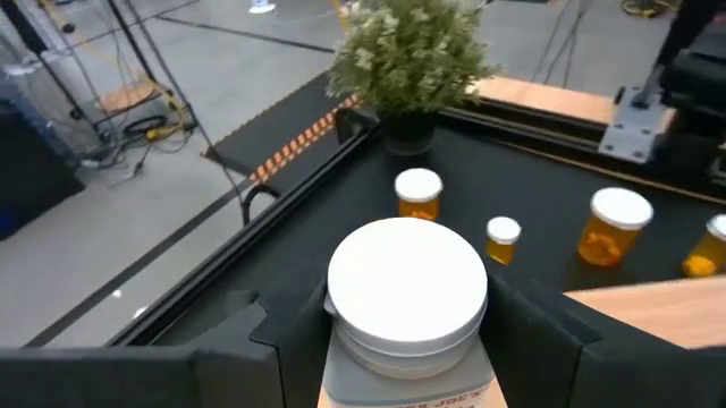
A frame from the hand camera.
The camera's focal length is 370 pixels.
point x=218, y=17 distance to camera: 385.9 centimeters
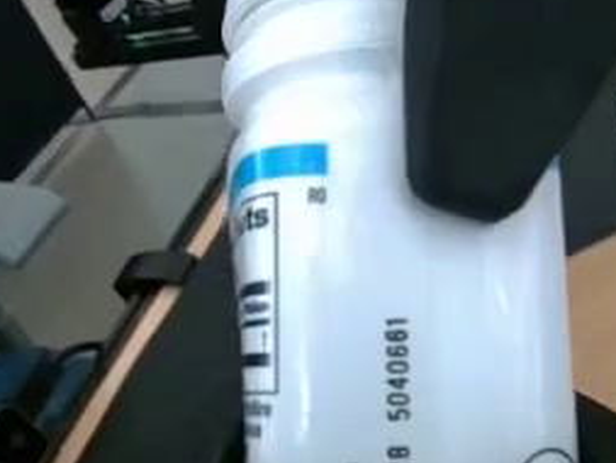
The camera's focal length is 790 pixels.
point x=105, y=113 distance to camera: 278.3 centimeters
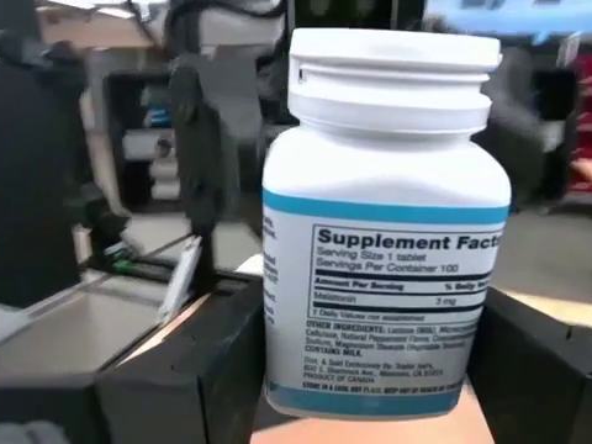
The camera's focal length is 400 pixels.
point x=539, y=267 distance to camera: 272.2 centimeters
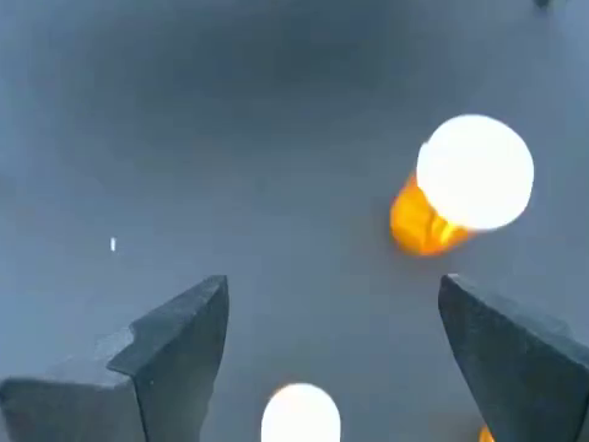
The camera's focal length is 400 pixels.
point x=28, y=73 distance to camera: 24.1 centimeters
